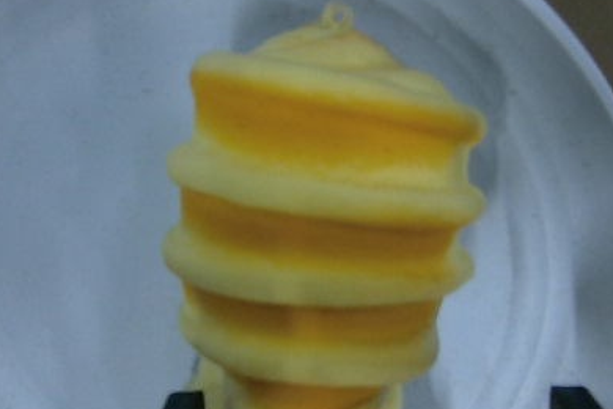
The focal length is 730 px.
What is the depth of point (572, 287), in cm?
16.8
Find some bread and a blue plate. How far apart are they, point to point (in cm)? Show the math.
Bread: pixel (318, 235), depth ≈ 12.8 cm
Blue plate: pixel (3, 170), depth ≈ 17.9 cm
Gap across the image ≈ 7.8 cm
Depth gap = 17.9 − 12.8 = 5.1 cm
Total distance = √(gap across the image² + depth gap²) = √(7.8² + 5.1²) = 9.3 cm
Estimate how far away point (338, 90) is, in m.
0.12
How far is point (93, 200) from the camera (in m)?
0.18
